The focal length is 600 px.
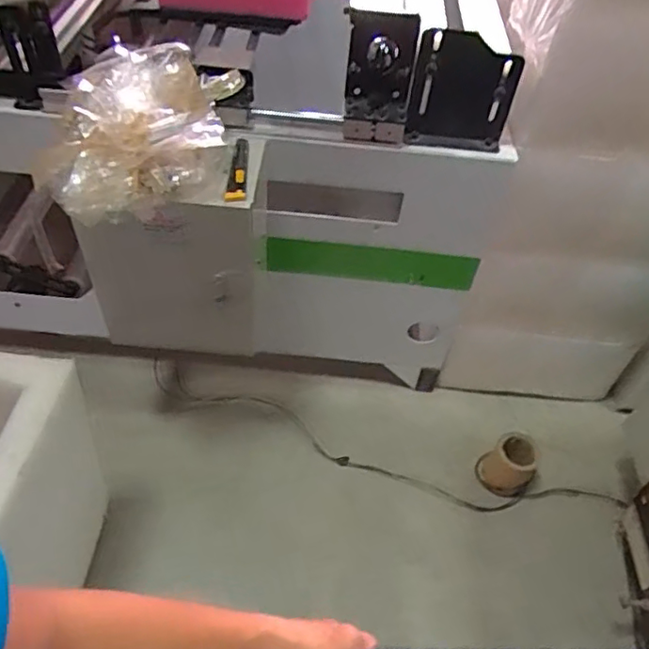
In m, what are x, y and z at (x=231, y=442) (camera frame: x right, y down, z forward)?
(-0.228, 0.290, 1.472)

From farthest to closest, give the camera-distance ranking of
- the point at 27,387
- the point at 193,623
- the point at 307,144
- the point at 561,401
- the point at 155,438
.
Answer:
the point at 561,401
the point at 155,438
the point at 307,144
the point at 27,387
the point at 193,623

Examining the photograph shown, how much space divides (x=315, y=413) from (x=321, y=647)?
3.307ft

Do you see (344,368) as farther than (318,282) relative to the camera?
Yes

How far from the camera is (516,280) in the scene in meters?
1.310

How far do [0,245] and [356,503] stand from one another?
1.031 metres

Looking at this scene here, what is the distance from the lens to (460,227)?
120.0 cm

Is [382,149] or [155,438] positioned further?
[155,438]

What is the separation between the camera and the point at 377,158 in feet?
3.560

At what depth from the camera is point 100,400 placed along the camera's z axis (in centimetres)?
142.6

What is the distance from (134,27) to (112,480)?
992 mm

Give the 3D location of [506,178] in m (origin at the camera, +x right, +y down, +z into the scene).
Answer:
(0.334, -0.268, 1.099)

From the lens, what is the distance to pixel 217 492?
4.700ft

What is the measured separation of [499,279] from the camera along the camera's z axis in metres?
1.314

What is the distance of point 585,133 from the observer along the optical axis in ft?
3.601

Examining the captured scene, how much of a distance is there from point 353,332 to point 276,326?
18.8cm

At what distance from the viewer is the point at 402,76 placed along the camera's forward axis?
1.017 meters

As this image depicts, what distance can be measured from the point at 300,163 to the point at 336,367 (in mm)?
612

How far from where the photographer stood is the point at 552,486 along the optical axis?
1.421 m

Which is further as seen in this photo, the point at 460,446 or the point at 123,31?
the point at 460,446

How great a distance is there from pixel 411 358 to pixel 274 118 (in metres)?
0.712

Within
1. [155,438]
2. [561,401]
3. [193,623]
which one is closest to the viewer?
[193,623]

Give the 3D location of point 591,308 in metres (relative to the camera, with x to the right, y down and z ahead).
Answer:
(0.604, -0.037, 1.358)
